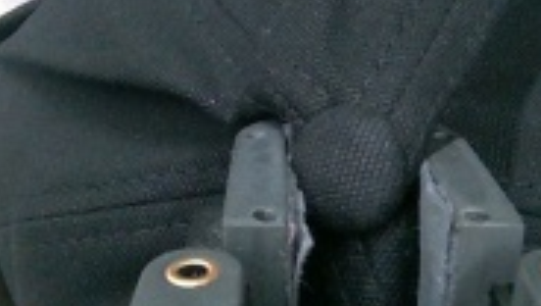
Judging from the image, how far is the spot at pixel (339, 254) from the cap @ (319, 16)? about 4.1cm
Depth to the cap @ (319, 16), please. about 10.9cm
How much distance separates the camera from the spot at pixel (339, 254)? about 9.5cm
